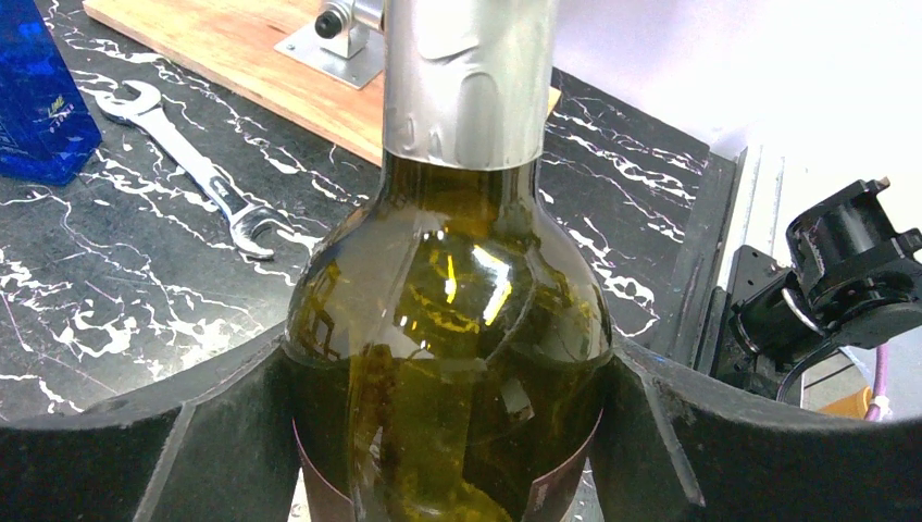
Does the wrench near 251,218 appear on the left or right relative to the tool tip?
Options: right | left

left

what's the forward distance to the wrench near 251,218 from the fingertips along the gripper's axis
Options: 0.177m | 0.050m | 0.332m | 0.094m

0.177m

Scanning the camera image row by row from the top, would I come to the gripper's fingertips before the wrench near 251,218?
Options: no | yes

no

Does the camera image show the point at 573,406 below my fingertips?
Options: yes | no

yes

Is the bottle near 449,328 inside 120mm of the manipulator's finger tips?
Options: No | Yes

Yes

